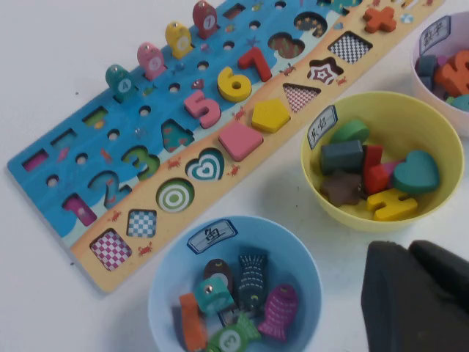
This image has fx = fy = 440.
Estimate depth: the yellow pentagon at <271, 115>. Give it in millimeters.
407 mm.

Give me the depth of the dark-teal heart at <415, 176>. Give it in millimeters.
346 mm.

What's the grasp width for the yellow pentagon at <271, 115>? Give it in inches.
1.3 in.

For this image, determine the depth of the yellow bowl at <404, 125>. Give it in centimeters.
37.5 cm.

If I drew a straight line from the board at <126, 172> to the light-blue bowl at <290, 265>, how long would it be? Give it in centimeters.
17.8 cm.

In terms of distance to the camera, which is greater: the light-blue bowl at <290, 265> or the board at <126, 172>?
The board.

